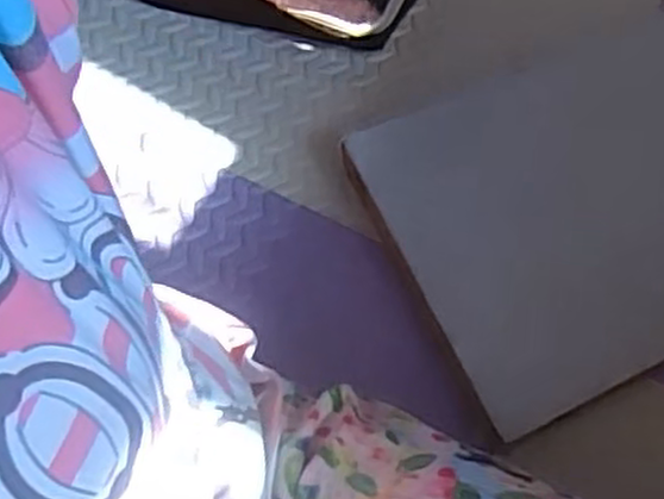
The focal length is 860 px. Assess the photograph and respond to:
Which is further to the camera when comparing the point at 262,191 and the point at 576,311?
the point at 262,191

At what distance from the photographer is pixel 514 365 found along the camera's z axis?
0.67 metres

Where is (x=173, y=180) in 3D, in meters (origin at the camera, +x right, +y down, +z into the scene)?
(-0.139, -0.062, 0.786)

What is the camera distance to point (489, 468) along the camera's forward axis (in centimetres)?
51.4

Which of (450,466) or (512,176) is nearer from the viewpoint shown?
(450,466)

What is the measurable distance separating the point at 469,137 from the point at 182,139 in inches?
10.28

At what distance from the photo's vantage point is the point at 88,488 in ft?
0.98

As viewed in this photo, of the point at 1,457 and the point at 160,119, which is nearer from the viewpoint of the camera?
the point at 1,457

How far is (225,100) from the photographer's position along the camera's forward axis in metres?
0.82

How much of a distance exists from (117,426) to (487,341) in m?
0.43

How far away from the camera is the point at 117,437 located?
0.30m

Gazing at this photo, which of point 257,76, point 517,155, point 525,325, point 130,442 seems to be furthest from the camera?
point 257,76

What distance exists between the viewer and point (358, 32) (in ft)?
2.62

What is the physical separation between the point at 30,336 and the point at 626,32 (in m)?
0.70

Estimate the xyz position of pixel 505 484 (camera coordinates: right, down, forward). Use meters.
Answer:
(0.101, 0.136, 0.501)

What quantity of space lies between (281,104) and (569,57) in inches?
11.02

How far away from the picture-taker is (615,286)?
69.5 centimetres

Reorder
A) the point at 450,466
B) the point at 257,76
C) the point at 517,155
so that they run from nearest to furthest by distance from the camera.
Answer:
the point at 450,466
the point at 517,155
the point at 257,76

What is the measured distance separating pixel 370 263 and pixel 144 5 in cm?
35.7

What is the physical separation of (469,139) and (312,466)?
35.7cm

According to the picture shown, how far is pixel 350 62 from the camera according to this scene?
842 mm

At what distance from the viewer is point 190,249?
0.76m

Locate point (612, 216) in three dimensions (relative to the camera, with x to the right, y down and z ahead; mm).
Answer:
(245, -29, 728)
